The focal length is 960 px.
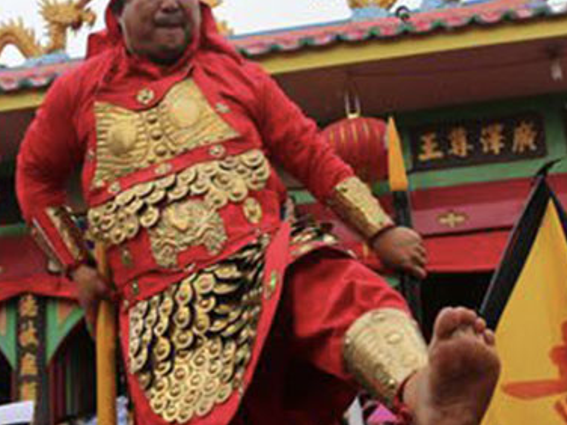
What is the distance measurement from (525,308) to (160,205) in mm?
1154

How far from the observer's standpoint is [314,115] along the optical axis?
786 centimetres

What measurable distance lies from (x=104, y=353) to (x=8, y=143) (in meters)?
5.55

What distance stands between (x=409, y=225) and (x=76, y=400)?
6.59 m

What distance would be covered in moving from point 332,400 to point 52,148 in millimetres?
1189

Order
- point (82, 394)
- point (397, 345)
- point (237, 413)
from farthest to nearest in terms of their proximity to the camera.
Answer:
point (82, 394), point (237, 413), point (397, 345)

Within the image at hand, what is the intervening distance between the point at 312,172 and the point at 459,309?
1.21 metres

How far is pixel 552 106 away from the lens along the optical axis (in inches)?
309

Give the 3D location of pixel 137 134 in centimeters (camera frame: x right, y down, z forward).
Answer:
(-42, -22, 278)

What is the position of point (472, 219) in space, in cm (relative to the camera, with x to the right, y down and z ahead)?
(150, 6, 767)

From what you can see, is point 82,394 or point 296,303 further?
point 82,394

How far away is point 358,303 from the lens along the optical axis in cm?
214

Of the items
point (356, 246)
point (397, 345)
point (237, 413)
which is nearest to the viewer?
point (397, 345)

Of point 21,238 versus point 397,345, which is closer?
point 397,345

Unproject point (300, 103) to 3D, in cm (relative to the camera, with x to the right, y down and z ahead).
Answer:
(14, -87, 765)

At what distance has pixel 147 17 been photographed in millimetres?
2868

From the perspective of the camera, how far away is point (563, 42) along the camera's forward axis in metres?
7.00

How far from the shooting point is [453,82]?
7517 mm

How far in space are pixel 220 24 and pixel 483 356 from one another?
7.21 metres

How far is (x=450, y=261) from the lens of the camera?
7425 mm

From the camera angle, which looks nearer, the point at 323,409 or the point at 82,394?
the point at 323,409

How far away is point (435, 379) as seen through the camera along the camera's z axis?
1.70 metres

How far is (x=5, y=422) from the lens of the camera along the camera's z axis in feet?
7.55
